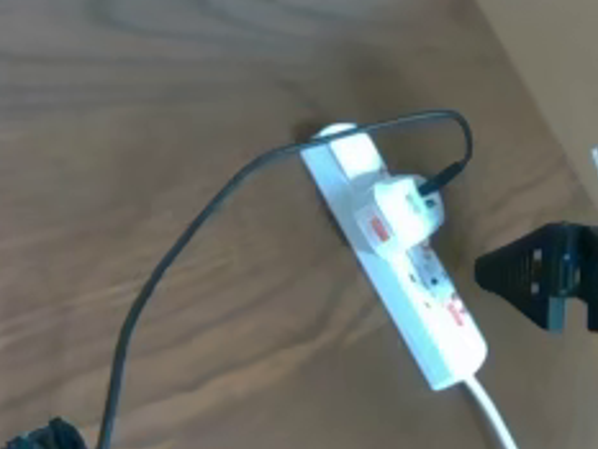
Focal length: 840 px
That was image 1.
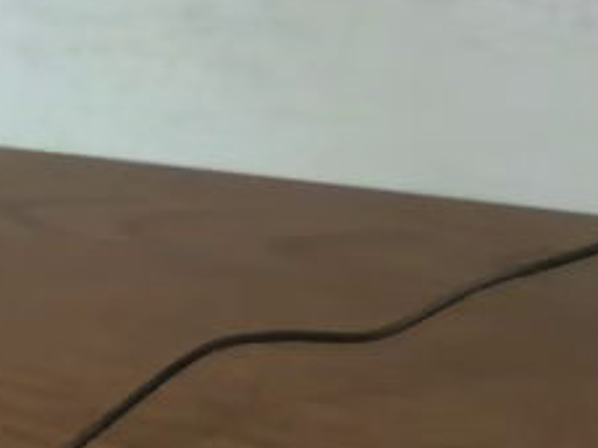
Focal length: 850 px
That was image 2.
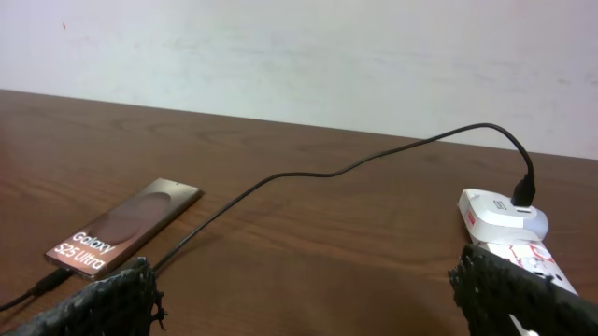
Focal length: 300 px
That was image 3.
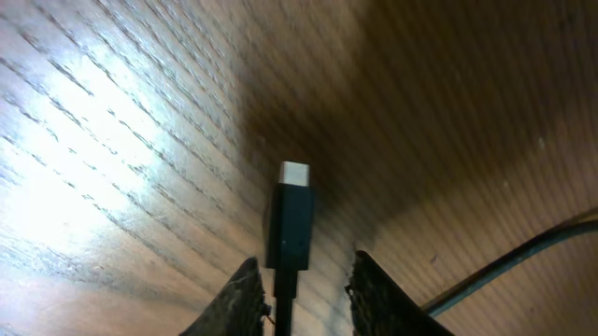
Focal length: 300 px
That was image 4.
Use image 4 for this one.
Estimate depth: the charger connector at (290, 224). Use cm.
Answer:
About 8.8 cm from the camera.
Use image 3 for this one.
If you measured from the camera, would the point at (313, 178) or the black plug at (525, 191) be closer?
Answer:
I'd say the black plug at (525, 191).
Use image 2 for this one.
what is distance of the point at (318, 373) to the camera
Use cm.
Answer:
Maybe 41.4 cm.
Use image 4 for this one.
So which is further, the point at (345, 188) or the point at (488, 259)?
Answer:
Farther: the point at (488, 259)
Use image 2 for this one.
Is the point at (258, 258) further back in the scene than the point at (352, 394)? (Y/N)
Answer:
Y
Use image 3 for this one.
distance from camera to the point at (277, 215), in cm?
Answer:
Estimated at 37.6 cm.
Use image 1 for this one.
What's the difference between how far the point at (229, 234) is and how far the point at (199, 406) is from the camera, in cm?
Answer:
My estimate is 7.5 cm.
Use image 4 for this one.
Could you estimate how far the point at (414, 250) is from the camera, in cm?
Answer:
I'd estimate 11.9 cm.
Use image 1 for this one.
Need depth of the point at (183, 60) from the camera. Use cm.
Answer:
Roughly 59.6 cm from the viewpoint.
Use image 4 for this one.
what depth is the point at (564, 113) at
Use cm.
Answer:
That's 9.8 cm.
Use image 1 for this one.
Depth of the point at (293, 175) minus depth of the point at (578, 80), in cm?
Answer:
Approximately -29.4 cm.
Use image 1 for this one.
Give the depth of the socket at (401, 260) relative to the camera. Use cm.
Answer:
Somewhere near 59.4 cm.
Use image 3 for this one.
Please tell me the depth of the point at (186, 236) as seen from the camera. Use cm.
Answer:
About 34.0 cm from the camera.
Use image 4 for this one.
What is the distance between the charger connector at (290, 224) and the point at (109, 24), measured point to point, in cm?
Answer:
About 6.7 cm.
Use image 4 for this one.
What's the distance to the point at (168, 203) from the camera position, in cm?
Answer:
Close to 9.3 cm.
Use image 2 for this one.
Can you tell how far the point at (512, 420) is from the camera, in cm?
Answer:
Estimated at 39.2 cm.
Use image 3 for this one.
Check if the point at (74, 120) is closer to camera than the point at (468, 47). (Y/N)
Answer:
N
